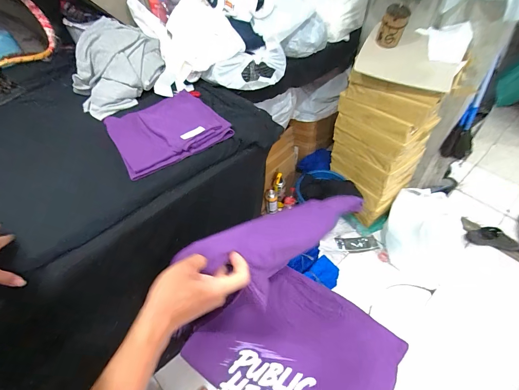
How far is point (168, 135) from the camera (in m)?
0.801
